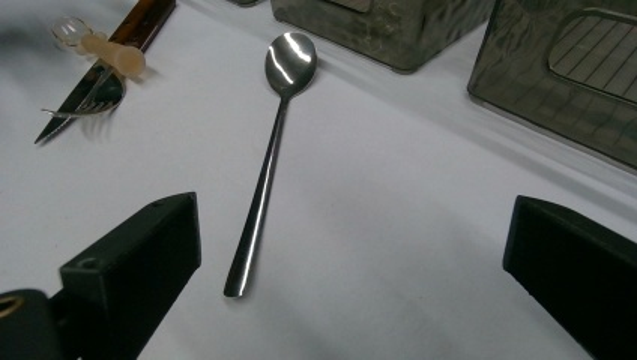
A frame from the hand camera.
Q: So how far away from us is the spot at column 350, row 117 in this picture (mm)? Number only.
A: 197
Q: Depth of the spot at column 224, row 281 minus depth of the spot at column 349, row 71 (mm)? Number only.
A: -92
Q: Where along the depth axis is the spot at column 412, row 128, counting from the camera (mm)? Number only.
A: 187
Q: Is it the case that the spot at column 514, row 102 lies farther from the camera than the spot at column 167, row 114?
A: no
